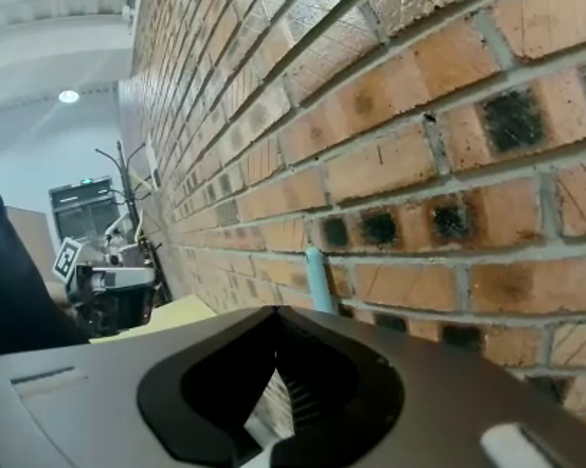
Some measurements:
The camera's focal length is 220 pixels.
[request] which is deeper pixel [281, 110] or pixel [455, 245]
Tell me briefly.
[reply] pixel [281, 110]
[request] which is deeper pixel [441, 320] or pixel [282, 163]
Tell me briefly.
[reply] pixel [282, 163]
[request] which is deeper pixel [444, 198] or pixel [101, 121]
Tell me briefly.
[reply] pixel [101, 121]
